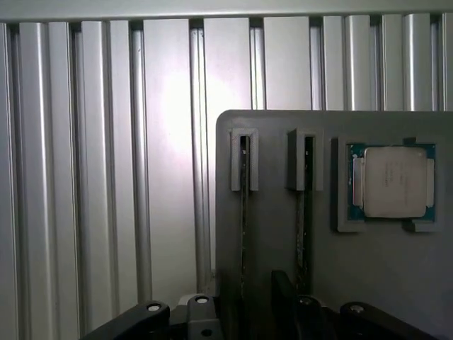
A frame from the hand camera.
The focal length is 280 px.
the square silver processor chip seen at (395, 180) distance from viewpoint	6.4 inches.
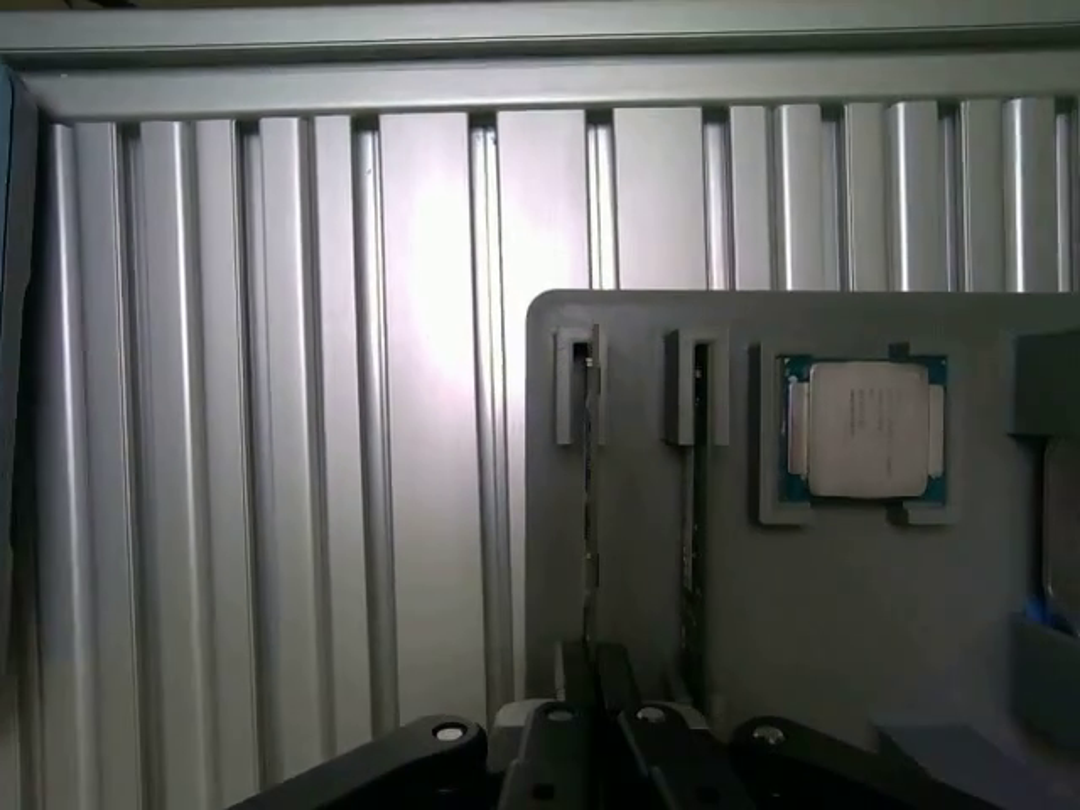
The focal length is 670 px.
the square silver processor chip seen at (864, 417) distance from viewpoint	8.0 inches.
